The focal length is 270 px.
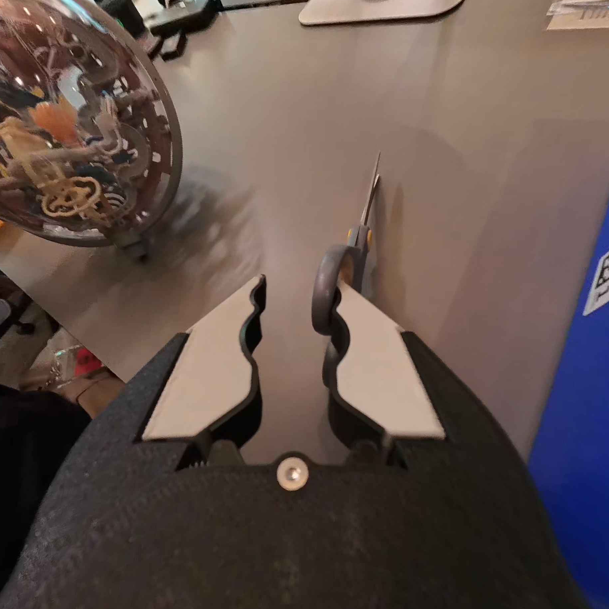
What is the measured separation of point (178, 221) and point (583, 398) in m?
0.37

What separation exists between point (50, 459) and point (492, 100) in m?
0.54

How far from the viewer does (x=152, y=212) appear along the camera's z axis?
27.0 cm

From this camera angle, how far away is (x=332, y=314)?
0.12 metres

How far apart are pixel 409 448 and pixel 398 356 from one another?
0.098 feet

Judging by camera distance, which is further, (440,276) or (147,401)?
(440,276)

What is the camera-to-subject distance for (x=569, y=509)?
4.11 inches

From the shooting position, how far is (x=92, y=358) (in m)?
0.37

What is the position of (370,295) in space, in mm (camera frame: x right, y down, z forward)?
(54, -7, 219)

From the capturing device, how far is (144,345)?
267 mm

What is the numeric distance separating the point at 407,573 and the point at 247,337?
74 millimetres

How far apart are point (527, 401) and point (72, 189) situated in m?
0.37

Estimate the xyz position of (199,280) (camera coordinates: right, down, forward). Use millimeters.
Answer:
(-109, -25, 278)

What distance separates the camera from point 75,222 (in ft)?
0.79

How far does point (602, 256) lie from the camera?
16.9cm

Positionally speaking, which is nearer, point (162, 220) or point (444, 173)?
point (444, 173)

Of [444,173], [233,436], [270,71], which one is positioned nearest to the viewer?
[233,436]

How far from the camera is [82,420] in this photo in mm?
306

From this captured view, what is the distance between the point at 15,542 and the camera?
0.20 m

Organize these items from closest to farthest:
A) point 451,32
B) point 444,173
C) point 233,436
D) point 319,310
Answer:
point 233,436 < point 319,310 < point 444,173 < point 451,32

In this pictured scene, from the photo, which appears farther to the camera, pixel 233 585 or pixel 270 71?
pixel 270 71

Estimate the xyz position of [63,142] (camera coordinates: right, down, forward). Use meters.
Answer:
(-0.186, -0.125, 0.205)
